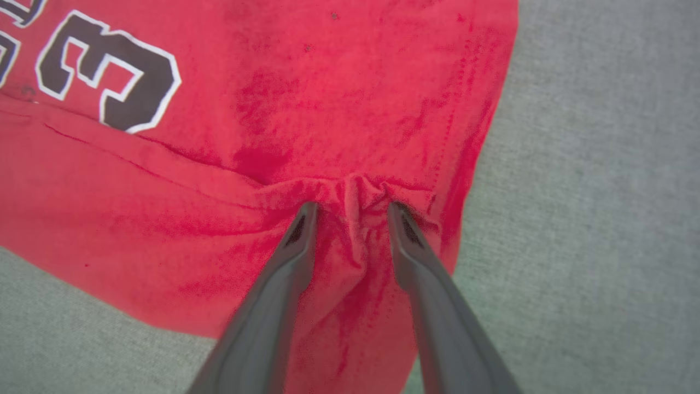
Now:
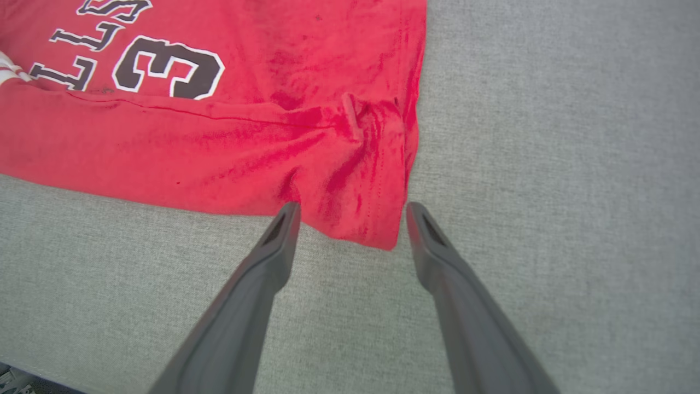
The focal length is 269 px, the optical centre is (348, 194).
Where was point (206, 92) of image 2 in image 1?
[148, 120]
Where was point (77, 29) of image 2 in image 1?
out of view
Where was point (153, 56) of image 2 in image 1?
[85, 48]
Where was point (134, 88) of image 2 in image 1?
[60, 94]
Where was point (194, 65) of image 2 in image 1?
[137, 73]
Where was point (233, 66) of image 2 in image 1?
[193, 81]
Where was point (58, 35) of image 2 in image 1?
out of view
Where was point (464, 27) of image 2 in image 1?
[566, 67]
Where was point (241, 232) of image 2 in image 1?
[179, 337]
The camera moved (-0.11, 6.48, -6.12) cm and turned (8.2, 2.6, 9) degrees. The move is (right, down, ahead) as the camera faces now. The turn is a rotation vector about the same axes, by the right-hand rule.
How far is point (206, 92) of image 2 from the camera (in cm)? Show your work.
In image 1: (148, 120)
Lens distortion: small
Corrected for the turn = (148, 120) rotated by (-8.2, -2.6, -9) degrees = (126, 191)
Shift in y = 191 - 92 = 99 px
Pixels from centre = 191 - 194 = -3 px
Depth = (focal length * move down - pixels from centre * move ahead) / shift = (269 * 6.48 - (-3) * (-6.12)) / 99 = (1743.12 - 18.36) / 99 = 1724.76 / 99 = 17.4 cm
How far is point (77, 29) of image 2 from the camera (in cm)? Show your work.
In image 1: out of view, so can't triangulate
Depth by eye ~ 19.7 cm
